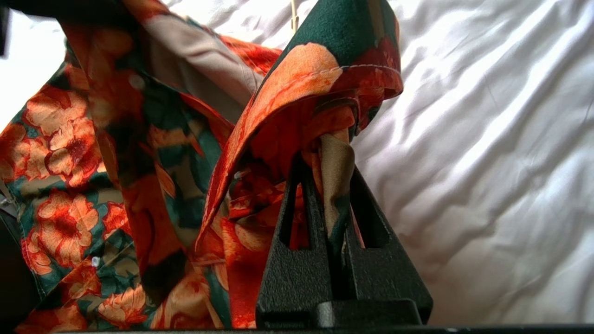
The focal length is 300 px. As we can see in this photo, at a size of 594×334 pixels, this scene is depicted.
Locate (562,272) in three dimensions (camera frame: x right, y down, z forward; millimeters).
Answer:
(240, 95, 267)

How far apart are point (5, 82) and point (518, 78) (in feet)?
2.215

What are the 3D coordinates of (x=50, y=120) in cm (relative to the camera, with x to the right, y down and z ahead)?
(-34.1, -6.5, 40.5)

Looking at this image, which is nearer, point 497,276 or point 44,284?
point 497,276

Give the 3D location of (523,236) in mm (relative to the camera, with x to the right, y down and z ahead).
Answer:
(211, 65, 275)

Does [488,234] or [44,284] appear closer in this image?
[488,234]

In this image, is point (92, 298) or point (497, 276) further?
point (92, 298)

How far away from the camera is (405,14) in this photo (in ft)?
1.076

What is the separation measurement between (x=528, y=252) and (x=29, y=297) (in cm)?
55.7

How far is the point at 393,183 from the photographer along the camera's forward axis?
1.016 ft

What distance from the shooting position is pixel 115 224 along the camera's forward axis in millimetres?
359

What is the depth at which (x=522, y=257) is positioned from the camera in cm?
27.3

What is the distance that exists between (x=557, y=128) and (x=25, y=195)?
63.3 cm

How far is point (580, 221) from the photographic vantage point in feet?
0.884

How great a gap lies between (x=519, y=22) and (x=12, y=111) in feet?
2.172

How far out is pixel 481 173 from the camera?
0.948 ft

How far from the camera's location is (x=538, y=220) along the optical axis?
0.902ft

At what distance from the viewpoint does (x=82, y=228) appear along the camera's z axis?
36.9 centimetres

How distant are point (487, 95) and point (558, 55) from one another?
74 millimetres

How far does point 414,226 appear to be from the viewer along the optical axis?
0.979 feet

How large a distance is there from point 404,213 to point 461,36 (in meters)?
0.196
